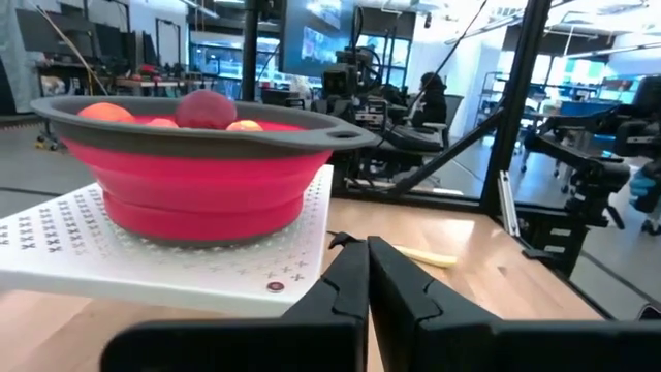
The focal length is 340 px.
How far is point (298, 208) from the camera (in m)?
0.243
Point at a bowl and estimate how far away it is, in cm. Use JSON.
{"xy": [205, 186], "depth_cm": 18.0}
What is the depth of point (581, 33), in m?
4.467
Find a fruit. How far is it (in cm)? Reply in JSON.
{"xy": [205, 110], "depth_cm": 24.3}
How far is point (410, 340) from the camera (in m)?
0.064
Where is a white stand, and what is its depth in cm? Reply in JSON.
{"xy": [69, 254], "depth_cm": 19.3}
